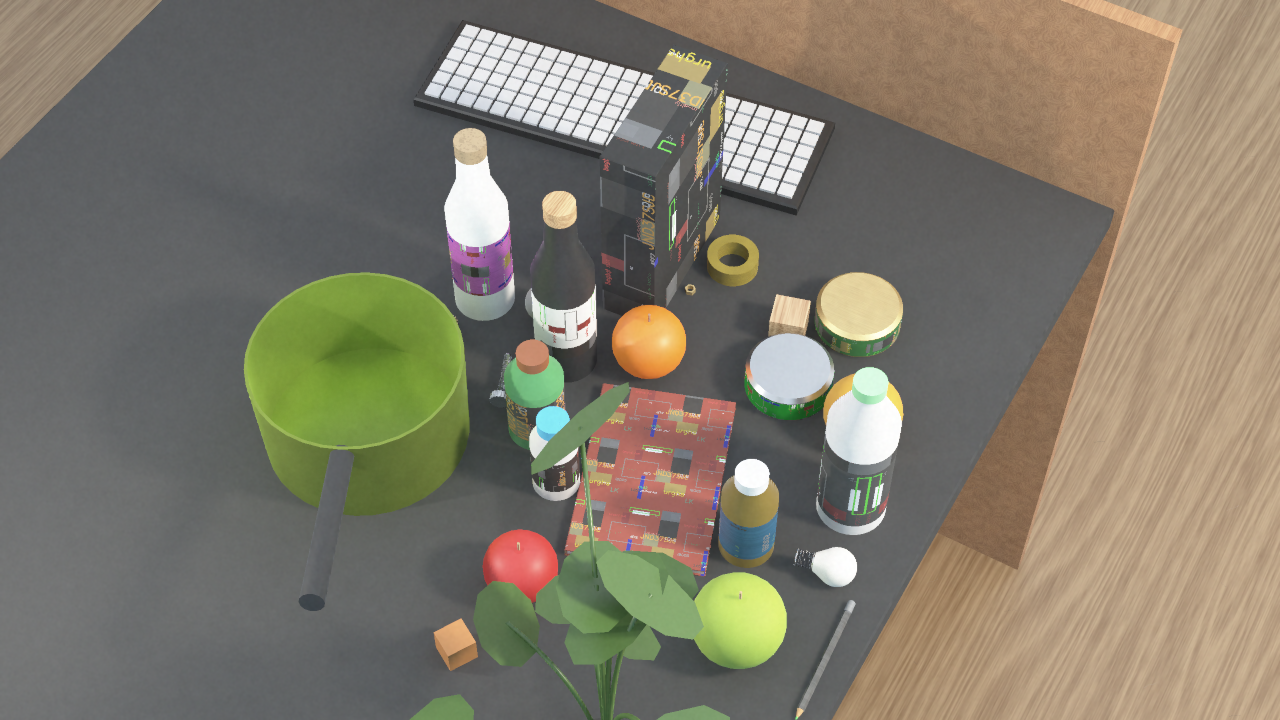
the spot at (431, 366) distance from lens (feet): 6
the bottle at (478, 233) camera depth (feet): 6
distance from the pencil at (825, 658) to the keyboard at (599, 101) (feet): 2
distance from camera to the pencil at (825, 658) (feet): 6
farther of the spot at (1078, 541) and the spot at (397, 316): spot at (1078, 541)
